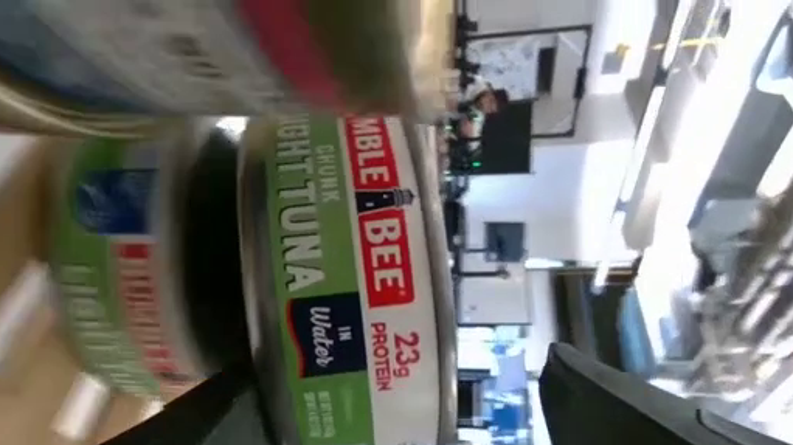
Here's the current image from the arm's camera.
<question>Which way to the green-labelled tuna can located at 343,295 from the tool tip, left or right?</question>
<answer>My answer: left.</answer>
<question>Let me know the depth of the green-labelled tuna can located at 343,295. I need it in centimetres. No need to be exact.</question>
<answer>The camera is 9 centimetres from the green-labelled tuna can located at 343,295.</answer>
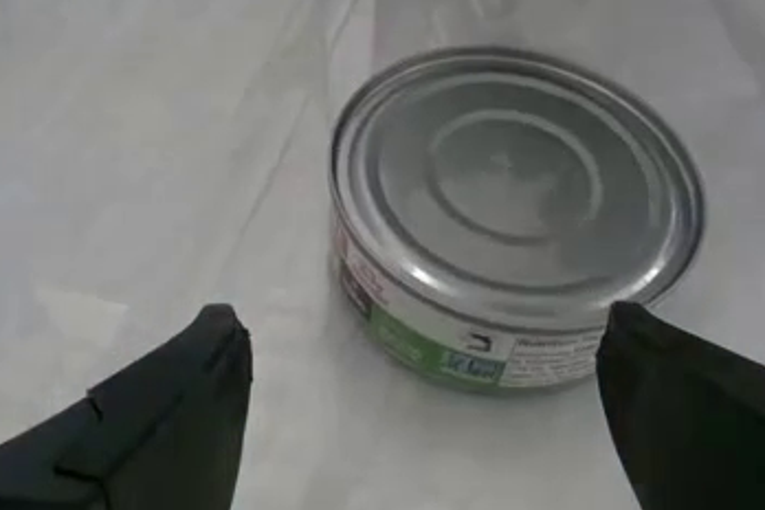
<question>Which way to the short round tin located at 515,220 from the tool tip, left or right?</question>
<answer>My answer: right.</answer>
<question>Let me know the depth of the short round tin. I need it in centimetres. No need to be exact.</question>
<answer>The camera is 15 centimetres from the short round tin.</answer>
